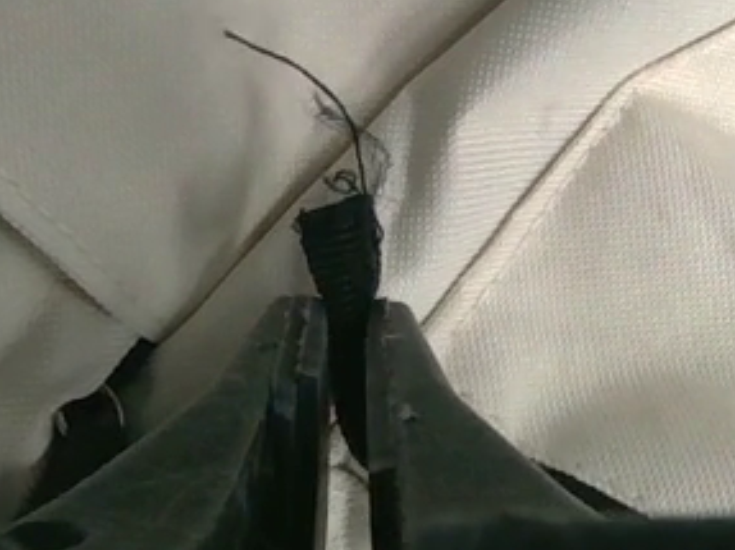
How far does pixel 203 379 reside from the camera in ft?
0.525

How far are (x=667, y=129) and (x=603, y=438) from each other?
0.152 feet

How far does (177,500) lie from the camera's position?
82mm

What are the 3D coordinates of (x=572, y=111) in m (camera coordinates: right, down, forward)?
(0.029, -0.023, 0.157)

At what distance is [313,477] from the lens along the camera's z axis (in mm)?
117

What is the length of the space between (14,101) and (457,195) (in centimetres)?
6.0

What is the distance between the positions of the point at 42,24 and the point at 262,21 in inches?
1.17

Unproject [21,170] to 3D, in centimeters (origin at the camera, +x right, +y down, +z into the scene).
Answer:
(-4.5, -1.4, 14.6)

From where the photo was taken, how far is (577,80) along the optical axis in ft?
0.508

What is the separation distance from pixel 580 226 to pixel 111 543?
0.341ft

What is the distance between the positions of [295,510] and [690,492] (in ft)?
0.261

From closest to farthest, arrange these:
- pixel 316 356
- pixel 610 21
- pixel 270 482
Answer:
pixel 270 482, pixel 316 356, pixel 610 21

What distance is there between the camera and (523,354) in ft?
0.526

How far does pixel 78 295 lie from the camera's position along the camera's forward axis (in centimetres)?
15.7

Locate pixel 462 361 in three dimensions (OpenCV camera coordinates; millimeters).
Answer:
(14, 12, 159)

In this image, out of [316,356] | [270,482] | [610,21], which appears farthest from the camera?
[610,21]

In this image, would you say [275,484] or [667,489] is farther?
[667,489]

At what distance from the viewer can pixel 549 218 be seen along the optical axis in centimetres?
16.1

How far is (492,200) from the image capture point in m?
0.156

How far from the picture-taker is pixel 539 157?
0.517 feet

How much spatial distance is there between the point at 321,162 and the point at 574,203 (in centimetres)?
3.7

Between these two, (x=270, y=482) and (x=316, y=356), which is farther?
(x=316, y=356)

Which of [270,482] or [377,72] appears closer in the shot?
[270,482]
